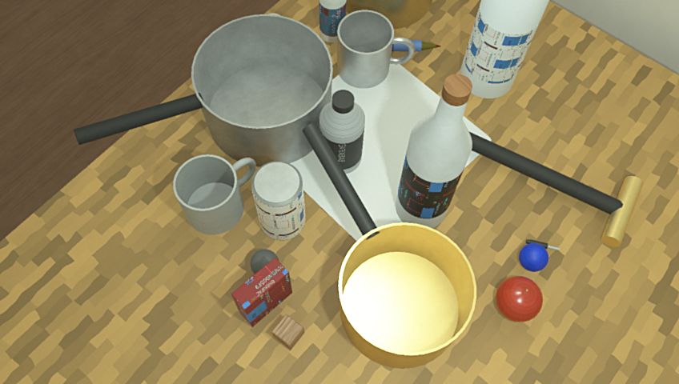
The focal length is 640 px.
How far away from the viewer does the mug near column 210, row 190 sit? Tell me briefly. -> Depth: 94.4 centimeters.
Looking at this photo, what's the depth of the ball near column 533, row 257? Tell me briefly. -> Estimated at 87.0 centimeters.
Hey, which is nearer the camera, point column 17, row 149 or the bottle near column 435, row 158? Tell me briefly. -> The bottle near column 435, row 158 is closest.
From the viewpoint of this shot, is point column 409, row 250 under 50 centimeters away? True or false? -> False.
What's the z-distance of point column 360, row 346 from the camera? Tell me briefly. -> It's about 81.3 centimeters away.
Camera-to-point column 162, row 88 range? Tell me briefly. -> Looks like 193.1 centimeters.
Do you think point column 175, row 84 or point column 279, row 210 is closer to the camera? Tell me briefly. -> It looks like point column 279, row 210 is nearer.
